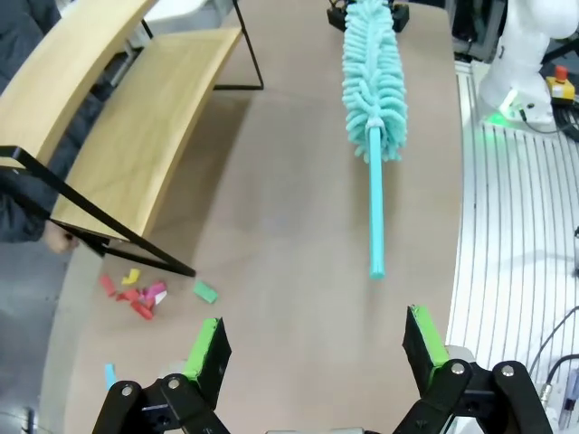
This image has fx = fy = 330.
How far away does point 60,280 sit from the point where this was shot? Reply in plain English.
I'd estimate 62.0 inches.
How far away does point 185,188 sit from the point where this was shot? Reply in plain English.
I'd estimate 22.8 inches.
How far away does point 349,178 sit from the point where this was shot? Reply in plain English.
I'd estimate 21.0 inches.
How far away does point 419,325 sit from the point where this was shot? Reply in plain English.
I'd estimate 4.6 inches.
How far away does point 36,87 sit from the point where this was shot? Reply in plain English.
I'd estimate 9.8 inches.
